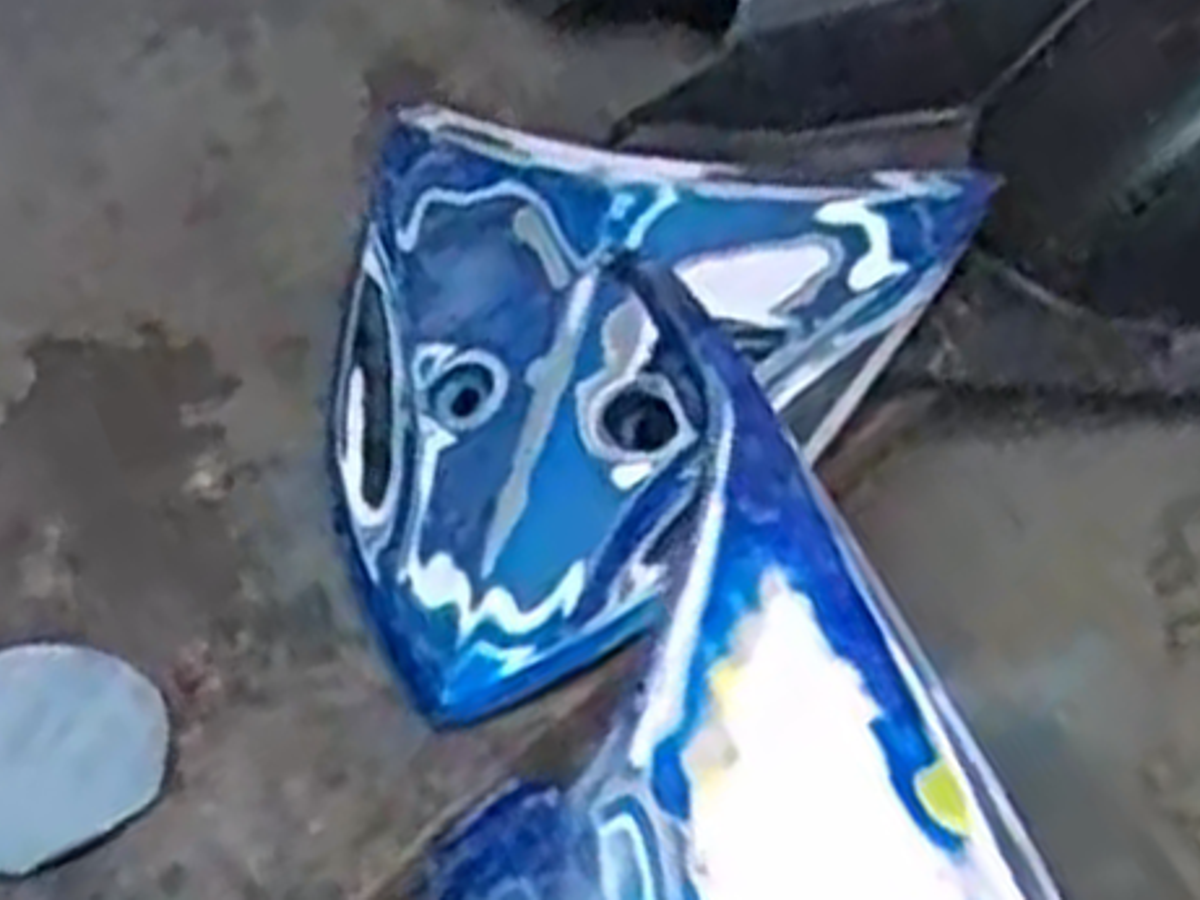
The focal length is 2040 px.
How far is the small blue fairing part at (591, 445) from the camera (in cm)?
83.0
